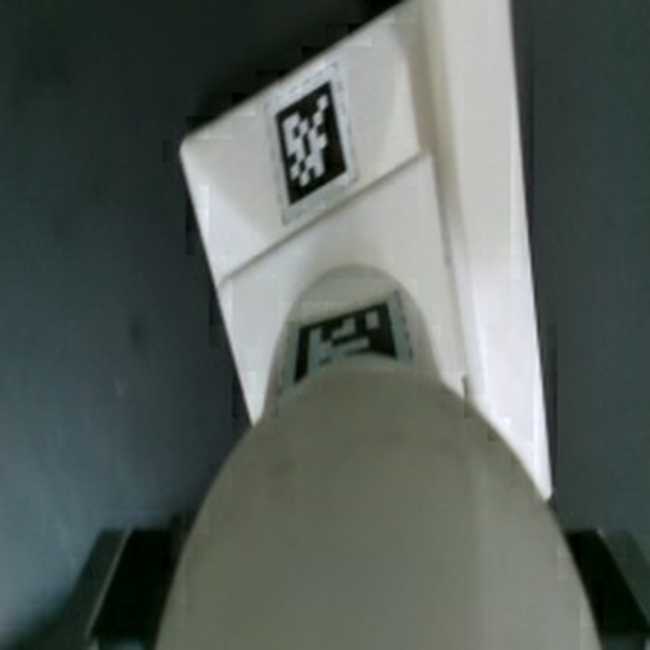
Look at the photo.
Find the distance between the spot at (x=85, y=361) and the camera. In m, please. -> Approximately 0.178 m.
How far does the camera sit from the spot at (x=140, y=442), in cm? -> Approximately 18.8 cm.
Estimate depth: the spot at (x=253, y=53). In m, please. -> Approximately 0.160 m.
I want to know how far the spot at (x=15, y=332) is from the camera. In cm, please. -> Approximately 17.3 cm.
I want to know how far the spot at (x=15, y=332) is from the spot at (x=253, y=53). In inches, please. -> Approximately 4.3 in.
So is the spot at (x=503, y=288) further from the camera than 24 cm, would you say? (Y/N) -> N.
